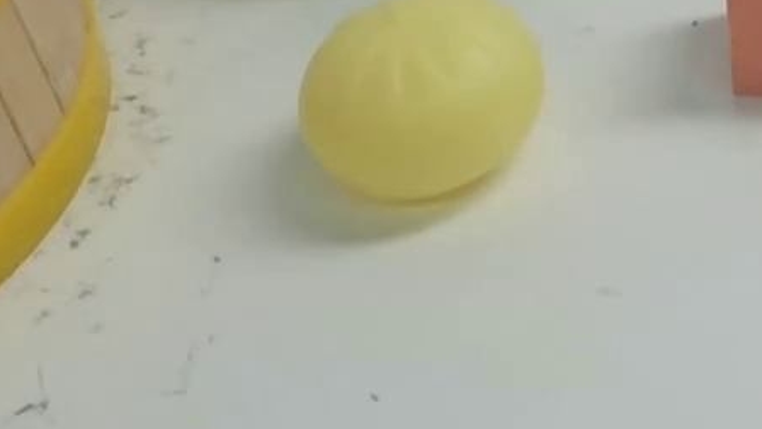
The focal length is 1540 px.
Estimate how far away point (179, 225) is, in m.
0.348
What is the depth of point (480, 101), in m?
0.311
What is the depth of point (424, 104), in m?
0.309
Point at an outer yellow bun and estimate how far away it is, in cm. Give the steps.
Pixel: (424, 74)
Endpoints: (302, 125), (541, 65)
Size in the image = sqrt((541 - 302)**2 + (125 - 65)**2) = 246 px
Physical size ~ 5.1 cm
Depth = focal length * physical size / size in the image = 1540 * 5.1 / 246 = 31.9 cm
